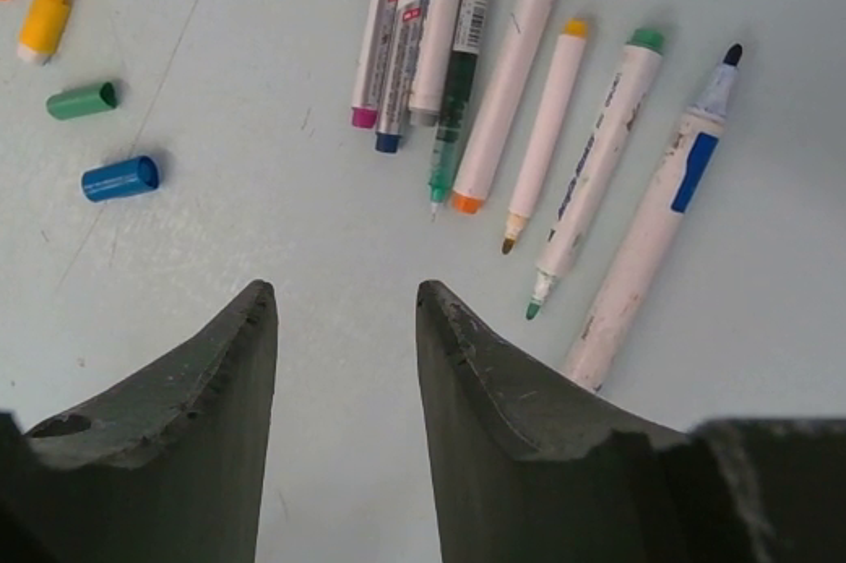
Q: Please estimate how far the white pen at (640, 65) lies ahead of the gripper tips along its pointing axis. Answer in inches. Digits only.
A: 4.4
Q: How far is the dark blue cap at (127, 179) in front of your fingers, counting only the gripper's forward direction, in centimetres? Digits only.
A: 12.2
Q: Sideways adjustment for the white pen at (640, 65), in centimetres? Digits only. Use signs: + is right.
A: +10.2
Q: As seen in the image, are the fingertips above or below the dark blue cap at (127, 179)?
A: below
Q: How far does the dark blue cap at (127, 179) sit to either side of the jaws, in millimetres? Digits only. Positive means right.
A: -94
